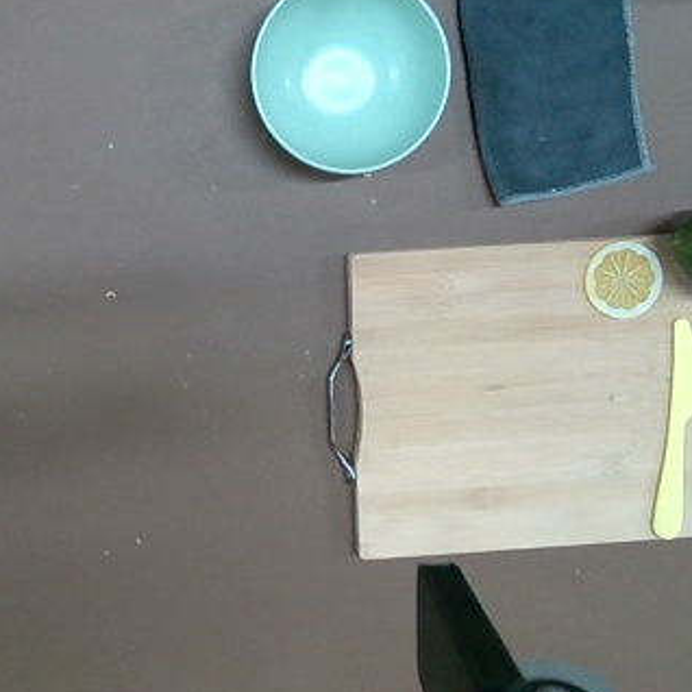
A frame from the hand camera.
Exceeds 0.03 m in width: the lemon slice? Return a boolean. true
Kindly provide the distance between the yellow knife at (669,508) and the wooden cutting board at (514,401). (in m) 0.152 m
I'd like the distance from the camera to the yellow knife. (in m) 0.648 m
